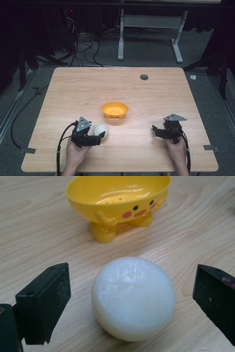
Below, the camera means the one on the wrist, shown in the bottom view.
Q1. Looking at the white ball near x=133, y=298, how wide is it, in inches?
A1. about 2.4 in

